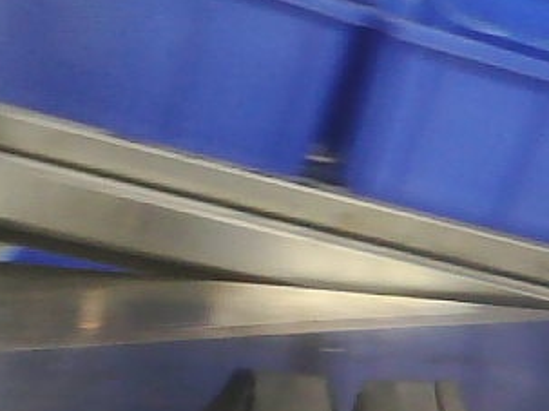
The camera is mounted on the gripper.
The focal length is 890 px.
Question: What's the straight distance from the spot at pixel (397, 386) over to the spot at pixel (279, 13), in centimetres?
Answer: approximately 68.8 cm

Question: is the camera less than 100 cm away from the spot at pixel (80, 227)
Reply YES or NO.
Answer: YES

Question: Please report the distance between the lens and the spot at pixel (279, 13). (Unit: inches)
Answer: approximately 30.4 in

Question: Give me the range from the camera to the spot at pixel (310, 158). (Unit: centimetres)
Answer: approximately 83.3 cm

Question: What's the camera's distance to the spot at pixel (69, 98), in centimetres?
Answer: approximately 78.7 cm

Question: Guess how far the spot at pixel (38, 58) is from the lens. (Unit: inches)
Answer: approximately 30.6 in

